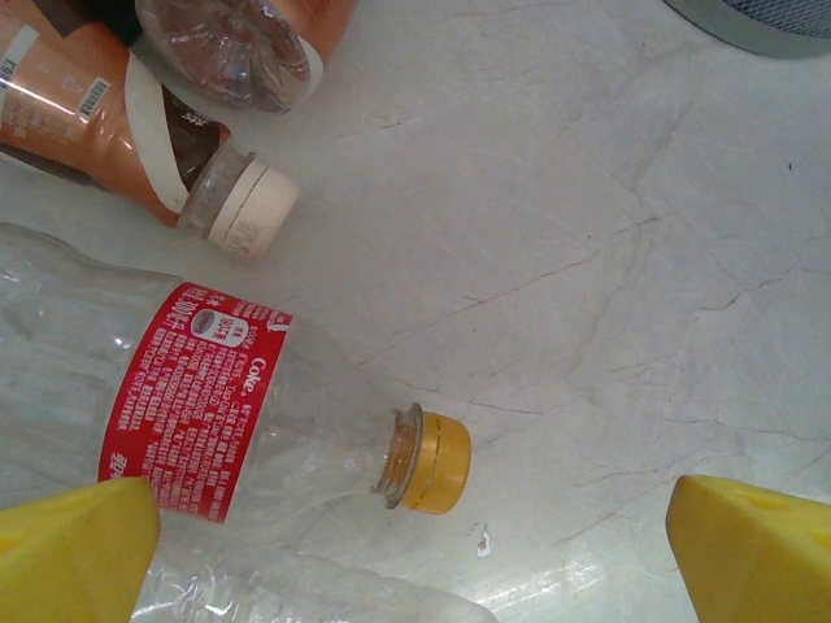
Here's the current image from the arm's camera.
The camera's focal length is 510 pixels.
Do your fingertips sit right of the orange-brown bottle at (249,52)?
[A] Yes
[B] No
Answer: A
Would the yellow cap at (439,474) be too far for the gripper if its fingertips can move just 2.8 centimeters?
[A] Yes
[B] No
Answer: A
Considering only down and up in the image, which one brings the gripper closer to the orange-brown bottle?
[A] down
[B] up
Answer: B
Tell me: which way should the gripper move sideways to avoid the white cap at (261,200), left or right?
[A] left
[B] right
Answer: B
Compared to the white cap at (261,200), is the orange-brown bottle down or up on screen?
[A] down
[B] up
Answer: B
